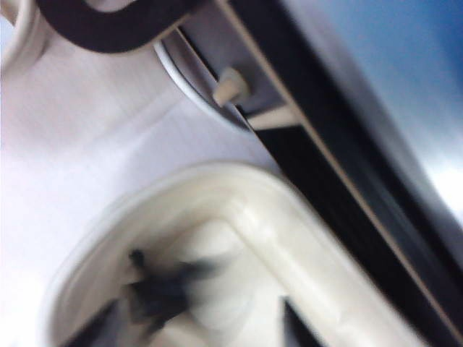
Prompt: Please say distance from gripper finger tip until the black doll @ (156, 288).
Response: 7.8 cm.

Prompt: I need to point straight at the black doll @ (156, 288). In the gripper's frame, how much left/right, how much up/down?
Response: Left 3.1 cm, down 5.4 cm.

